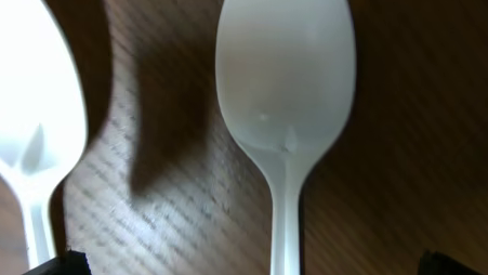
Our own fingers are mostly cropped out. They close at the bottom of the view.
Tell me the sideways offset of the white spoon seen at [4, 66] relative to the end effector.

About 6.6 centimeters to the left, I think.

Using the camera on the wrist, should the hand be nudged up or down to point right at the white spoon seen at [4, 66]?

It has to go up to point at the white spoon seen at [4, 66].

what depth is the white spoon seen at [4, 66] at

Estimated at 9.5 centimeters.

